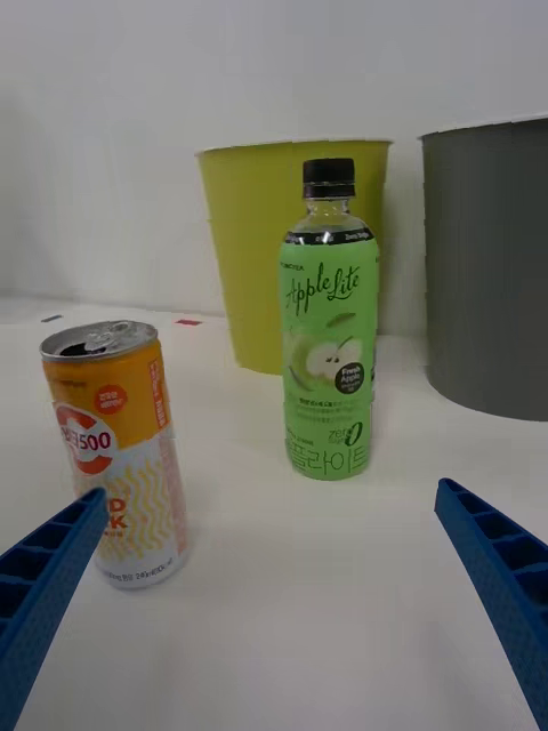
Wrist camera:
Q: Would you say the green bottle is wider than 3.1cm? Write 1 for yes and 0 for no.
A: 1
